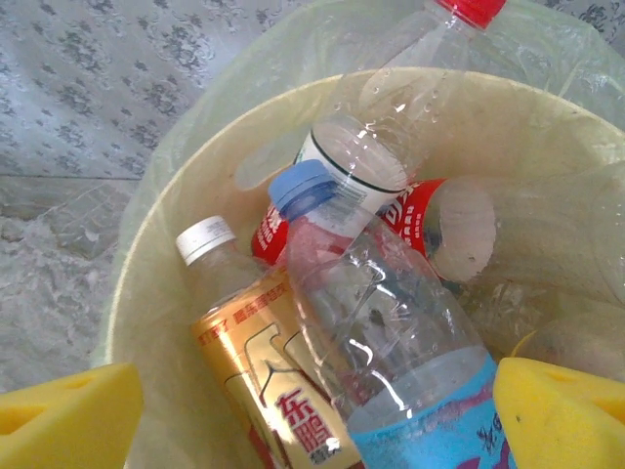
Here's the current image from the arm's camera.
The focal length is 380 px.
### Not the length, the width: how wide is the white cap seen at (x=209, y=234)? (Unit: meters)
approx. 0.016m

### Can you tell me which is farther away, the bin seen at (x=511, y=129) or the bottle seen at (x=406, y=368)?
the bin

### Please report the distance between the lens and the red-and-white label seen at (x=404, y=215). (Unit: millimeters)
approx. 213mm

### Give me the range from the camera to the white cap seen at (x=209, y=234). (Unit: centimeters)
approx. 20.4cm

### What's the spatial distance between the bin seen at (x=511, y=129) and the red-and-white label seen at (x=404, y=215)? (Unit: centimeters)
approx. 8.1cm

